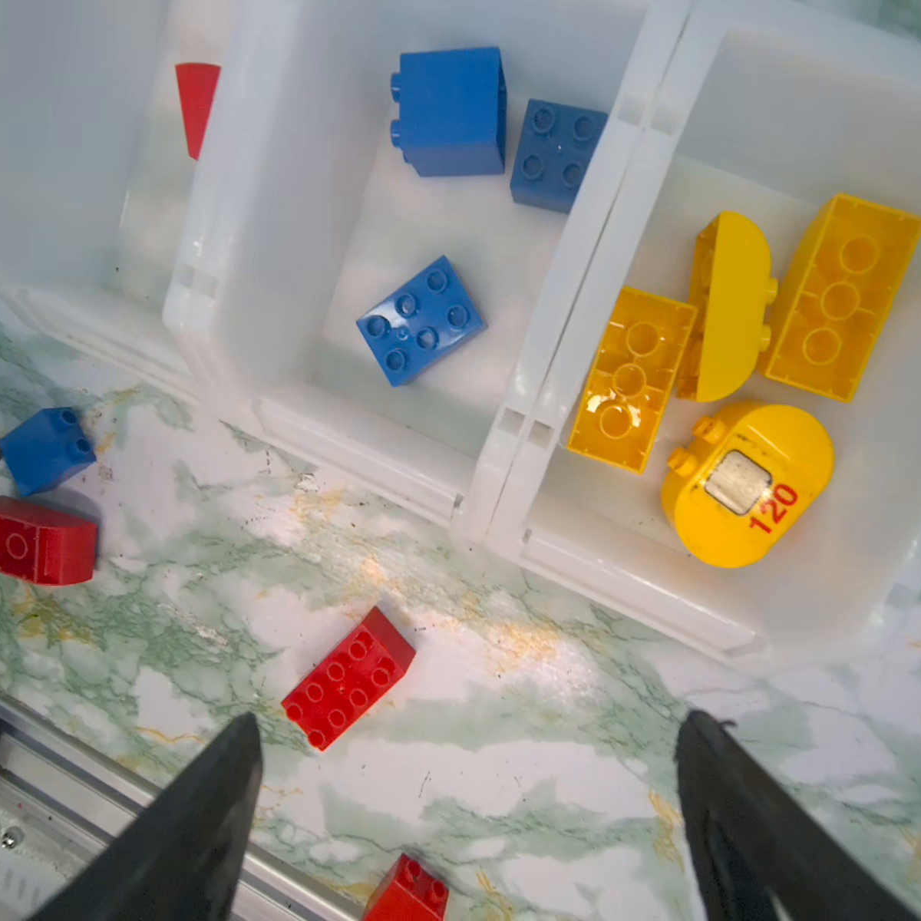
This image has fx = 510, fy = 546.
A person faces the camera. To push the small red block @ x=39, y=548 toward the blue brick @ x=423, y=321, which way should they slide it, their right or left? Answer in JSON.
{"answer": "left"}
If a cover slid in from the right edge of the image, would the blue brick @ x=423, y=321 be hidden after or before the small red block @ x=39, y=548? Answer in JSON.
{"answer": "before"}
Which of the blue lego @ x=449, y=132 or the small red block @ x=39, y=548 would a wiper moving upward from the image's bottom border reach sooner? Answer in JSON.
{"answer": "the small red block"}
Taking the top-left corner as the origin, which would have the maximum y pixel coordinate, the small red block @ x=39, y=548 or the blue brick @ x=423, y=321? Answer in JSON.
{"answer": "the small red block"}
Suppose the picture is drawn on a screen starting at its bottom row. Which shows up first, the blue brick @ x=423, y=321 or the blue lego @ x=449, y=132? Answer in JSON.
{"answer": "the blue brick"}
